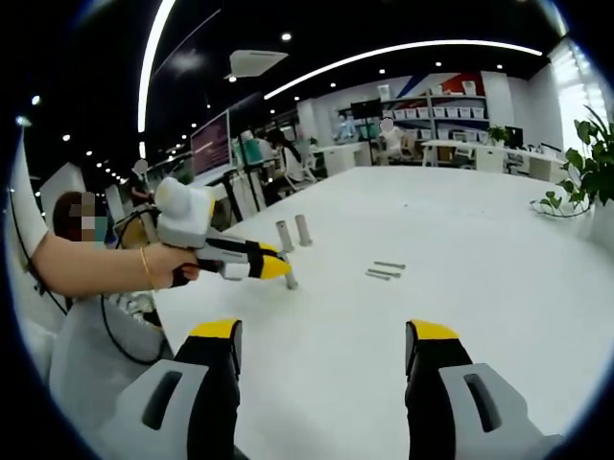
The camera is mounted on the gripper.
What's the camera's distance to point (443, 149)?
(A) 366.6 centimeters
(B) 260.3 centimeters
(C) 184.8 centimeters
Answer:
A
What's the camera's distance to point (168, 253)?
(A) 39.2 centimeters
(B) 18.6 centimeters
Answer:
B
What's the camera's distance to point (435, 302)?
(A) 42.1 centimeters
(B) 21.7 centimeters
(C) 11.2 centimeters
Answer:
B
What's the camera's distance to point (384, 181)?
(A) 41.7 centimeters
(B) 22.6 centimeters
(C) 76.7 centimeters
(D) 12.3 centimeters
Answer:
C
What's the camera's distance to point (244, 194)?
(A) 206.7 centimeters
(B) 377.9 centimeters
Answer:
A
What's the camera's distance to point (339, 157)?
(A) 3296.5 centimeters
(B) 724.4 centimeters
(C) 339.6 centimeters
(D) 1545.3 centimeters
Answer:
C
